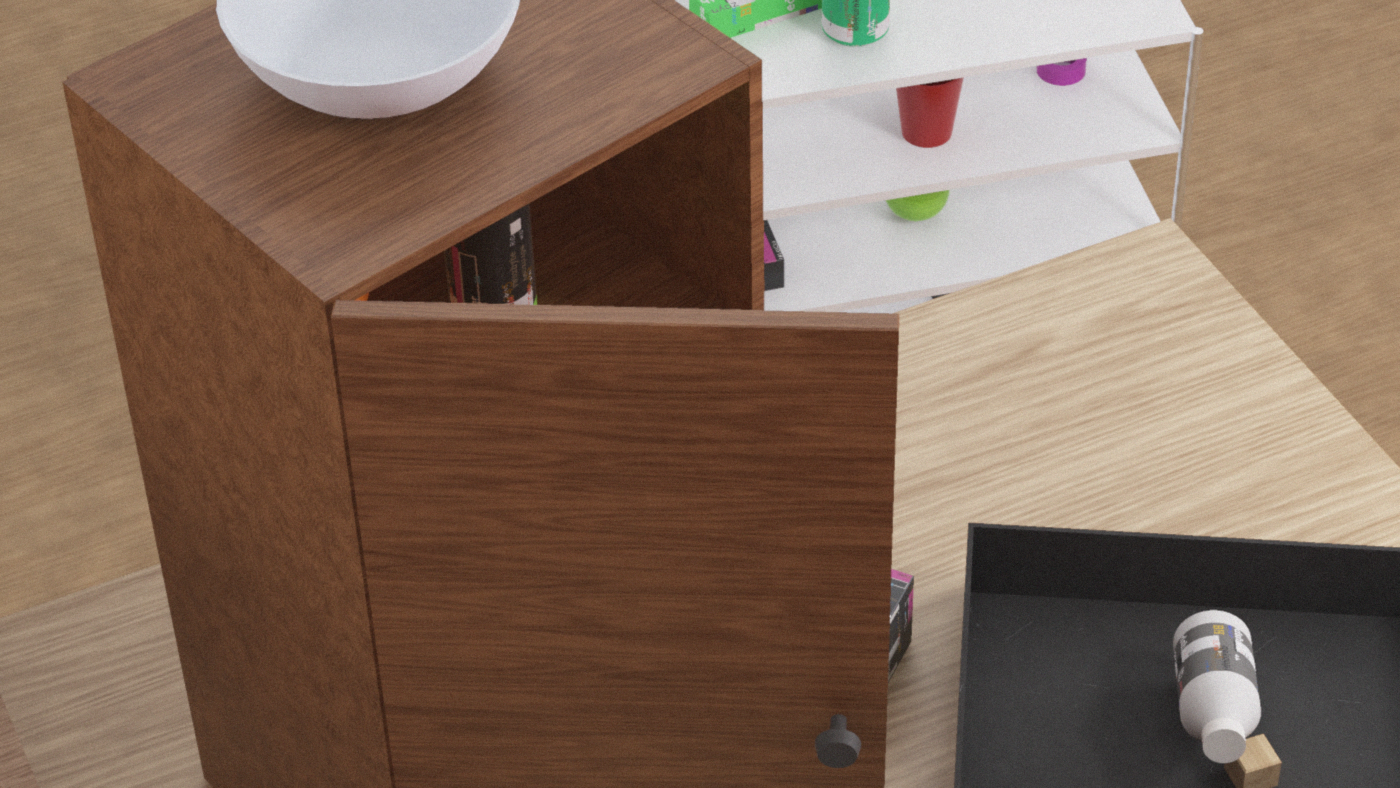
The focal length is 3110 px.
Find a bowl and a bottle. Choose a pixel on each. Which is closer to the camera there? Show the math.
Bowl: at (366, 49), depth: about 183.7 cm
Bottle: at (1216, 683), depth: about 220.2 cm
Comparison: 183.7 < 220.2
Closer to the camera: bowl
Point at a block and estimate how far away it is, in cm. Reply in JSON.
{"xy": [1255, 765], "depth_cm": 221.4}
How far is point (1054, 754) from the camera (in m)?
2.26
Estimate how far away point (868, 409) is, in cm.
169.8
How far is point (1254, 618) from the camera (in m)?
2.35
